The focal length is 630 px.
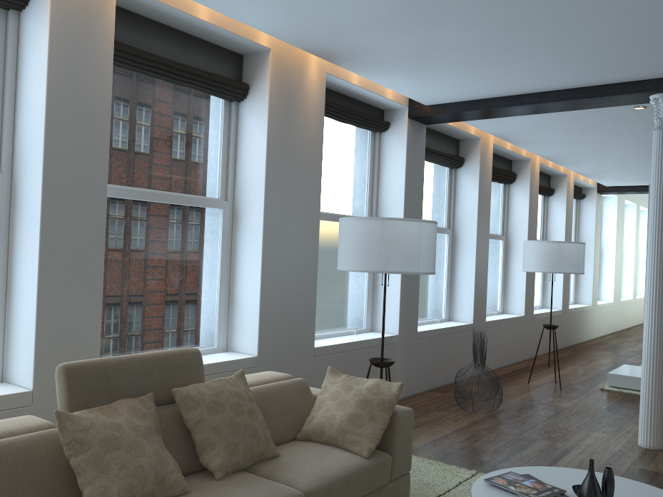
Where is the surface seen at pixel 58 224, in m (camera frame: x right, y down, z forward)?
(-1.49, -0.13, 3.45)

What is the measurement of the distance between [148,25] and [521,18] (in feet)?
7.96

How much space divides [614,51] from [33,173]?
392cm

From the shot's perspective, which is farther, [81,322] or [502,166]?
[502,166]

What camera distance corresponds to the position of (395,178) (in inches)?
257

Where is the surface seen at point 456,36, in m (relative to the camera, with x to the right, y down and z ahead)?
(0.86, -1.45, 4.34)

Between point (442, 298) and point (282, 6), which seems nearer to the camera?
point (282, 6)

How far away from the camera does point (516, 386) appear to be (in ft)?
24.6

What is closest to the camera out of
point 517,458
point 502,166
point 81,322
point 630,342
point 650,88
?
point 81,322

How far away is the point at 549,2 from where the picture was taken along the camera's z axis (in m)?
3.71

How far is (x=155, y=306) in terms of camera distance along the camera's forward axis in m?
4.41

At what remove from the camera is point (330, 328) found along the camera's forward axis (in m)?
6.06

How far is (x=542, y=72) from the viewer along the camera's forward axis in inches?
200

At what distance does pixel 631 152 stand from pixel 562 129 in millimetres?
1873

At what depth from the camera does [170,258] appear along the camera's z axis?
4.50m

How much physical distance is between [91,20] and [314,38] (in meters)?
1.55

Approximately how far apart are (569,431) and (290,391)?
306 centimetres

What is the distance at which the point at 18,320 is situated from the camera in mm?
3477

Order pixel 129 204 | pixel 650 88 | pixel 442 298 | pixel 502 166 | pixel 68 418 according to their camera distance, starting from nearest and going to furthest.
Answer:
1. pixel 68 418
2. pixel 129 204
3. pixel 650 88
4. pixel 442 298
5. pixel 502 166

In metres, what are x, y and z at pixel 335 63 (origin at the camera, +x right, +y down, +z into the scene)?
(0.03, -1.48, 5.06)

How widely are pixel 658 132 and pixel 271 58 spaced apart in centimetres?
320

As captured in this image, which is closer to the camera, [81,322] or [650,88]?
[81,322]

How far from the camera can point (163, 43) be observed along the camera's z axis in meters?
4.34
